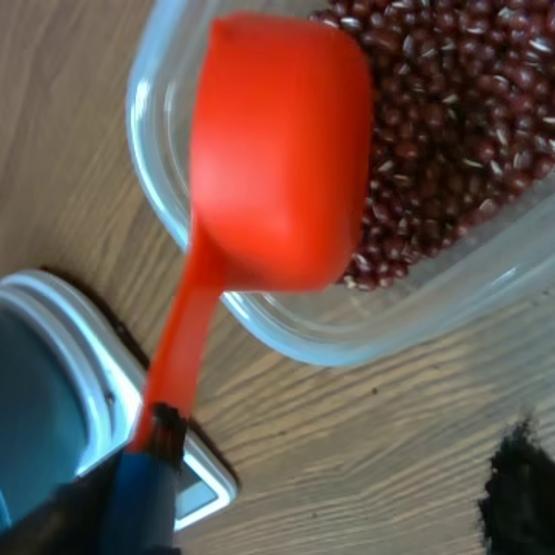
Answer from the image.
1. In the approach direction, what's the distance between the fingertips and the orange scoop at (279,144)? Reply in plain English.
The along-axis distance from the fingertips to the orange scoop at (279,144) works out to 44 millimetres.
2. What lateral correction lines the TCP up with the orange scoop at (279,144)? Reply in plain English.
The arm's lateral step to align the jaws with the orange scoop at (279,144) is 14 millimetres left.
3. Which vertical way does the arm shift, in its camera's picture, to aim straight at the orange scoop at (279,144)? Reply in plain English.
Seen from the hand camera, aiming at the orange scoop at (279,144) calls for a shift up.
